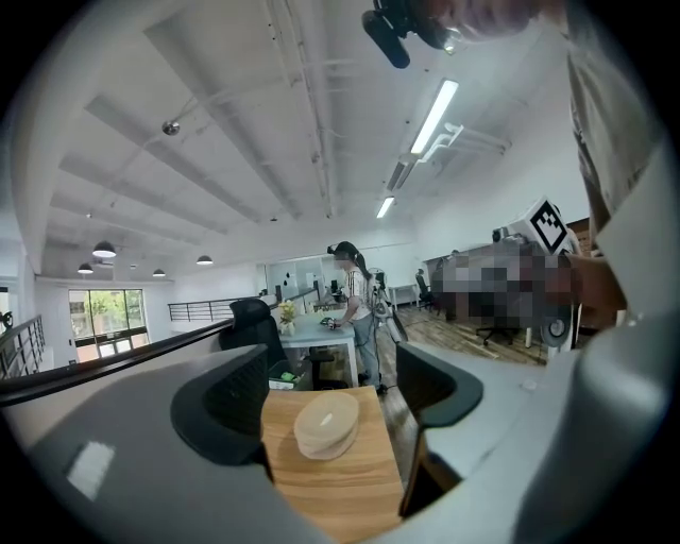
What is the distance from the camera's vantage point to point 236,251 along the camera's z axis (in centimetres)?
545.3

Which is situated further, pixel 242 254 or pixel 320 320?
pixel 242 254

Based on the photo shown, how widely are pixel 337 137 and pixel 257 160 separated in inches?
62.62

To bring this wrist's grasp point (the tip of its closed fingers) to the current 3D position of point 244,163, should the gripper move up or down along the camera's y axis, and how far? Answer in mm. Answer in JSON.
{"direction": "up", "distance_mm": 2233}

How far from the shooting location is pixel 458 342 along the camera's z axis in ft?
6.594

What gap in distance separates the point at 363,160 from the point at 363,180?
0.704m

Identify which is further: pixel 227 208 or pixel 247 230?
pixel 247 230

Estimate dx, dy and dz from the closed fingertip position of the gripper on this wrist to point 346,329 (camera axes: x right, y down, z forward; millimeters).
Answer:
(88, 485, 1281)

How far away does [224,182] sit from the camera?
10.029 feet

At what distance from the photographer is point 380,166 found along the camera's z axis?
305.5cm

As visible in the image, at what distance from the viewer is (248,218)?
4708 mm

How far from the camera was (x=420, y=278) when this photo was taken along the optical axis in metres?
4.224

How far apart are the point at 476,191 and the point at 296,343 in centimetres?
406.0

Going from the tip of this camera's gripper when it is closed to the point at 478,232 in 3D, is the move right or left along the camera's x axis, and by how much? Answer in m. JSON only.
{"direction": "right", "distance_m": 2.937}

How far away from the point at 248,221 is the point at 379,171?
4.767 m

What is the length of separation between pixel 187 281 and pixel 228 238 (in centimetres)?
264.5

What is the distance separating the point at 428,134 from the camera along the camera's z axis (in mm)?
1548

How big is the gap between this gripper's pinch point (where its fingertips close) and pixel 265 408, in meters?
0.670

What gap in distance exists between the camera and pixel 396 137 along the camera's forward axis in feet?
7.291

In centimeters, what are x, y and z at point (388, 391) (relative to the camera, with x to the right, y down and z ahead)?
(54.2, 126.6, 139.2)

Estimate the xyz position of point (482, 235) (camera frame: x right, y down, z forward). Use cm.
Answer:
(296.4, -70.9, 253.5)

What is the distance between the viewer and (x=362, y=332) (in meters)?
1.469

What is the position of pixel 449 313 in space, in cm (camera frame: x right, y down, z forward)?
(246.6, 95.0, 299.0)

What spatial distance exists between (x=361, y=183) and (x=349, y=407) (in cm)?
428.6

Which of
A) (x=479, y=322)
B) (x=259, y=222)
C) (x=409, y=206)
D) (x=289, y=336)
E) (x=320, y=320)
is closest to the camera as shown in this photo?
(x=289, y=336)

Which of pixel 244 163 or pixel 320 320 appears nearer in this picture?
pixel 320 320

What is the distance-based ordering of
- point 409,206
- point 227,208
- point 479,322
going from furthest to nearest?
1. point 409,206
2. point 227,208
3. point 479,322
